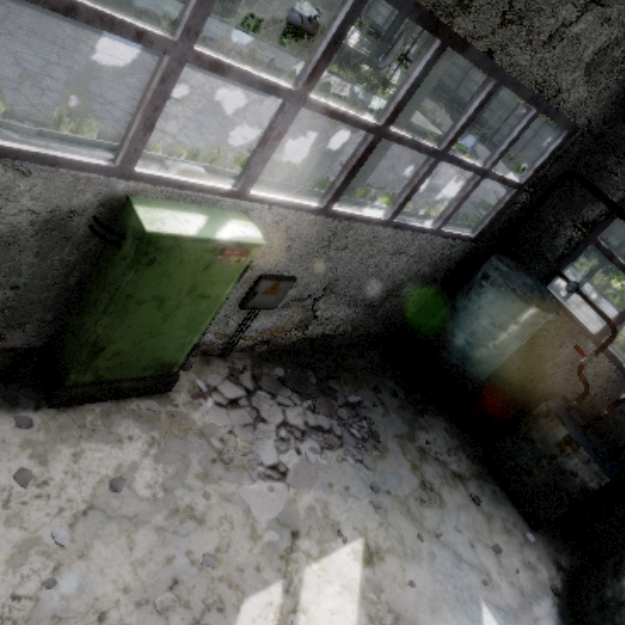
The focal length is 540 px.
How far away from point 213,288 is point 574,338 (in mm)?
6701

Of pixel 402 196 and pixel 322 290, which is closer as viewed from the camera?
pixel 402 196

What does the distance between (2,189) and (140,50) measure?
12.4 metres

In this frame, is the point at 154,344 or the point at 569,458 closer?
the point at 154,344

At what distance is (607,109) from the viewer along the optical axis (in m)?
8.21

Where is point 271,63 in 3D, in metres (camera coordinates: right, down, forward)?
(-1.56, -9.78, 20.80)

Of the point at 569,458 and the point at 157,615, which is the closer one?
the point at 157,615

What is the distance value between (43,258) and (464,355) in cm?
677

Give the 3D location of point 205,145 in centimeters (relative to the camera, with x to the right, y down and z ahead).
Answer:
(-249, -396, 1272)

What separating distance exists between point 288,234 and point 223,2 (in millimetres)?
20986

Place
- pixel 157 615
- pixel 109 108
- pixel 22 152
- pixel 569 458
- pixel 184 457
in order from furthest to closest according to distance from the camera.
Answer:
pixel 109 108, pixel 569 458, pixel 184 457, pixel 157 615, pixel 22 152

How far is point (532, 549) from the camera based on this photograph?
8660 millimetres

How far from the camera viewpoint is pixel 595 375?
9140 mm

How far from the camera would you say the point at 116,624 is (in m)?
4.89

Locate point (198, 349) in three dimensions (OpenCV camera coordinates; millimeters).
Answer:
(-1511, 473, 7474)

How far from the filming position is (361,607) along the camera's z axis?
247 inches

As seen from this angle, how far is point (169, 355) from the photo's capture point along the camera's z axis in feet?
20.7

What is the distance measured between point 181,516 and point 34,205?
3.39 m

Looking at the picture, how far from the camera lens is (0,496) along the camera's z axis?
5085 mm

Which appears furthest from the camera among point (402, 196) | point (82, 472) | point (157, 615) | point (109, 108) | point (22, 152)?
point (109, 108)

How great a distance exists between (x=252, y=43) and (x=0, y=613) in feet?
73.8

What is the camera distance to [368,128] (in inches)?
229

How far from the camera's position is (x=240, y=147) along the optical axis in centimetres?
1383
